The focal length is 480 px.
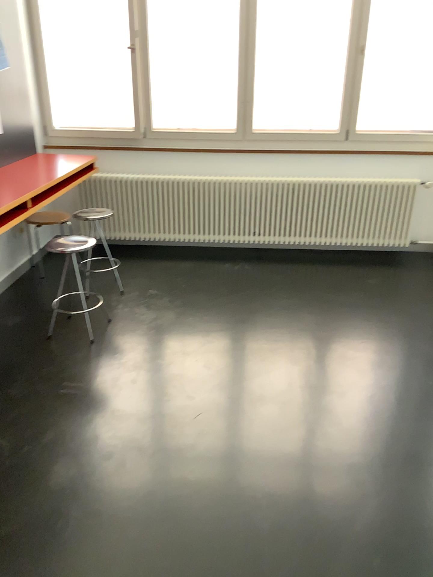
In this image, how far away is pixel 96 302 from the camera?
11.3 ft

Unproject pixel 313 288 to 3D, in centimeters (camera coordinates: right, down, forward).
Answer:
(75, 5, 369)

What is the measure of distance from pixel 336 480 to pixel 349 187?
2850mm

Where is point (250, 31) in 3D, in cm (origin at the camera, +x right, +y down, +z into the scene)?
(28, -205, 392)

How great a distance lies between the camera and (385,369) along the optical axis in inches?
107

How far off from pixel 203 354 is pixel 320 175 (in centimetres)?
216

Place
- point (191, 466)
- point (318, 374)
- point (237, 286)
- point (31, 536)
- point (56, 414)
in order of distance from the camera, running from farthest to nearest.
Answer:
point (237, 286) > point (318, 374) > point (56, 414) > point (191, 466) > point (31, 536)

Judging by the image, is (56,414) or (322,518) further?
(56,414)

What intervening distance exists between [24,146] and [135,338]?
71.3 inches

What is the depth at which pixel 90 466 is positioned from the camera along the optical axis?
6.64 ft

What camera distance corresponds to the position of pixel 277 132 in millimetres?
4227

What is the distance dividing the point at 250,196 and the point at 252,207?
0.36 feet

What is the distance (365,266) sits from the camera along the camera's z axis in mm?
4117

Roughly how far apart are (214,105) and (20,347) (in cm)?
265

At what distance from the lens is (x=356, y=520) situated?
1795 mm

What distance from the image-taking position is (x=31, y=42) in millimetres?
3844

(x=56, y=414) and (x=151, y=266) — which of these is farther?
(x=151, y=266)

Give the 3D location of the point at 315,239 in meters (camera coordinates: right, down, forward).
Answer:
(0.92, -0.40, 4.39)

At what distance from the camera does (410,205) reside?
4176mm

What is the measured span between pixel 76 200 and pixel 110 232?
0.42 meters

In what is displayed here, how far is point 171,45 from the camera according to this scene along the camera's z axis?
407cm

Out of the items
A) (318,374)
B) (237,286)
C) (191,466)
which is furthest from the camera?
(237,286)
